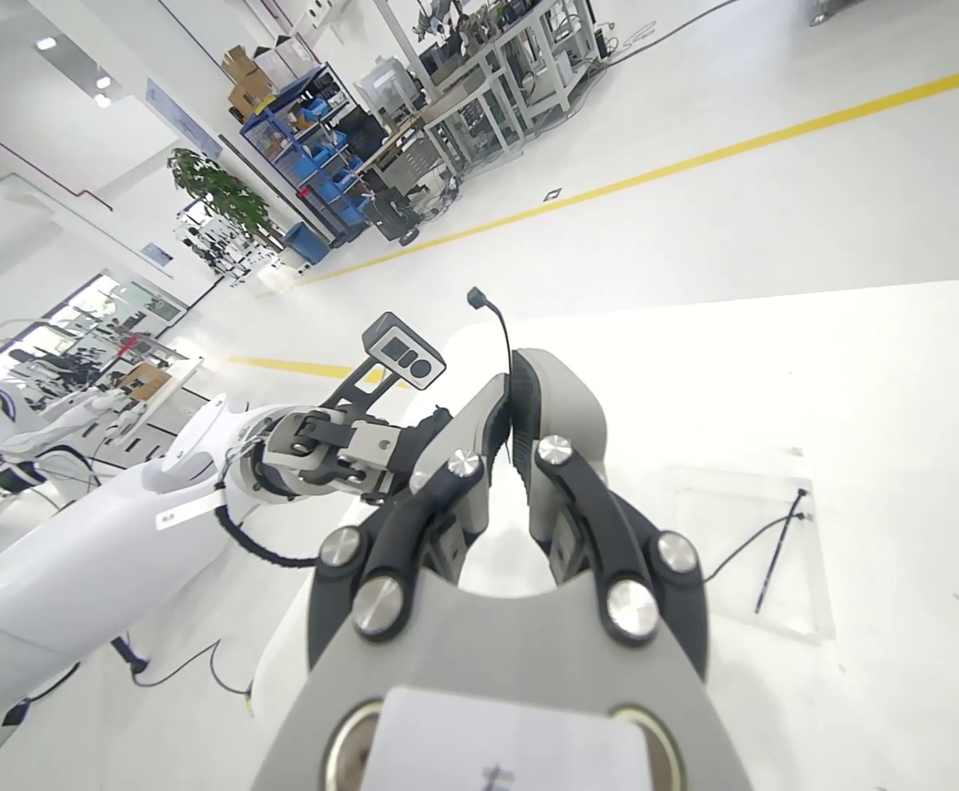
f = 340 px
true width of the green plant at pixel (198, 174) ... 52.3 cm
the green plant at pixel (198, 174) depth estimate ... 422.3 cm
